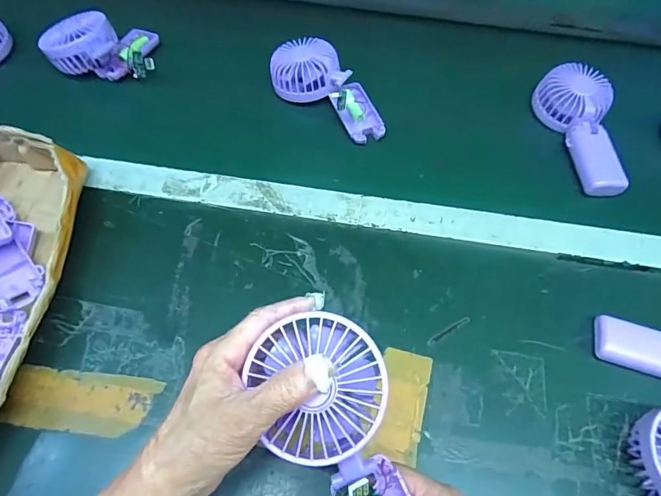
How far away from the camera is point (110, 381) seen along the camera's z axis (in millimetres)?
372

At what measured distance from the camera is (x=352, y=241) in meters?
0.454

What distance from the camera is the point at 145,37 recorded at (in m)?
0.596

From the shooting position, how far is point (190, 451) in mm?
223

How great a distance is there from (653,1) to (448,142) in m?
0.733

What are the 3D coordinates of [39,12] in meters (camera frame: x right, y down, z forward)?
(-0.497, -0.403, 0.730)

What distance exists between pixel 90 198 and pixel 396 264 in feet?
1.105

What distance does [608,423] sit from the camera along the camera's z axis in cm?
37.3

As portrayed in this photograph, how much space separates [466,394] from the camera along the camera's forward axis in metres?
0.381

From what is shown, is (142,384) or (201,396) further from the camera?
(142,384)

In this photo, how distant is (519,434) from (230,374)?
263 mm

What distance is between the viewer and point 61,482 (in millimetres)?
336

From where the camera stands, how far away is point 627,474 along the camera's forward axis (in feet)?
1.157

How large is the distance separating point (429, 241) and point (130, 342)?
31.2 cm

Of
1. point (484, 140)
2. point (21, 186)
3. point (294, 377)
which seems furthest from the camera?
point (484, 140)

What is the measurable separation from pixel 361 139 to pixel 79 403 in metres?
0.396

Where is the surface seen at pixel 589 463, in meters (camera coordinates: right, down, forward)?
(0.216, 0.180, 0.356)

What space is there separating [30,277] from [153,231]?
11.5 centimetres

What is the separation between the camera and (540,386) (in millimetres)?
387

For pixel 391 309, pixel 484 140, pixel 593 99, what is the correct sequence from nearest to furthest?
pixel 391 309 < pixel 593 99 < pixel 484 140

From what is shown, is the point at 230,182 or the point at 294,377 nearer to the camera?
the point at 294,377

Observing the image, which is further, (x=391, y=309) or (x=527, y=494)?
(x=391, y=309)

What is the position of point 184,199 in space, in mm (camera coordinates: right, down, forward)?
(-162, -54, 473)
